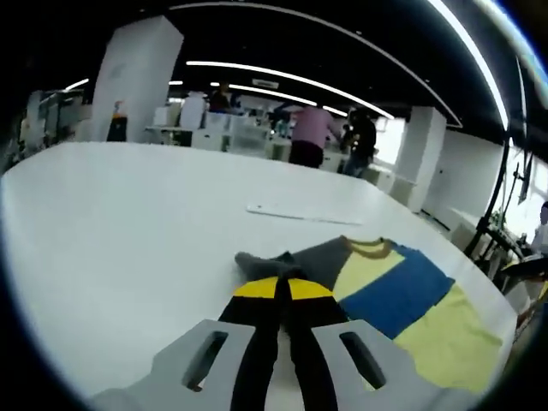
Length of the straight line joining the point at (169, 134) and the white desk at (128, 223), in meters? No need to be exact. Leave out the unit. Answer: 2.9
Length of the straight line joining the point at (288, 191) and the point at (391, 62), in meters? No need to be exact. Leave out the unit. Answer: 3.7
Length of the straight line joining the point at (302, 206) and the point at (219, 138), in meters? No need to be exact. Leave out the unit. Answer: 1.9
